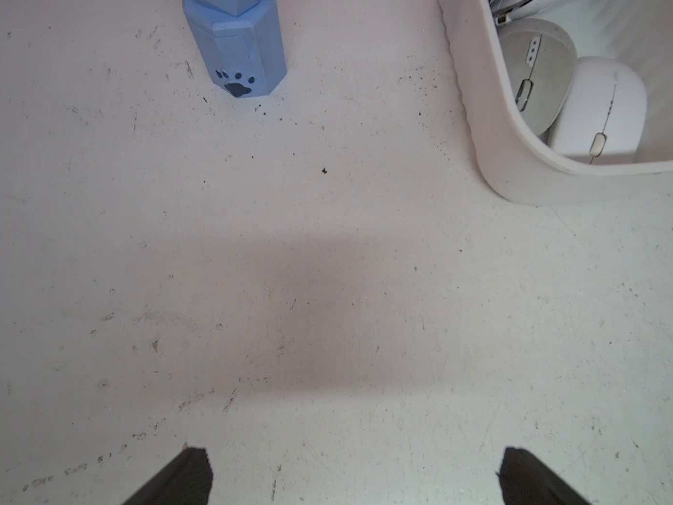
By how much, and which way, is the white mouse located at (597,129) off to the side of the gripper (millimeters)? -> right by 173
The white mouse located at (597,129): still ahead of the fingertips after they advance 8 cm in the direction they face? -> yes
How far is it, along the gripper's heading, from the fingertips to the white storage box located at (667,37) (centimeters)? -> 22.4
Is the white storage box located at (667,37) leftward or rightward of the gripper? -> right
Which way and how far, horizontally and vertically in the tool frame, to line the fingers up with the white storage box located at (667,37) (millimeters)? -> right by 230 and up by 133
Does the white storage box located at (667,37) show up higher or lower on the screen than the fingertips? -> higher
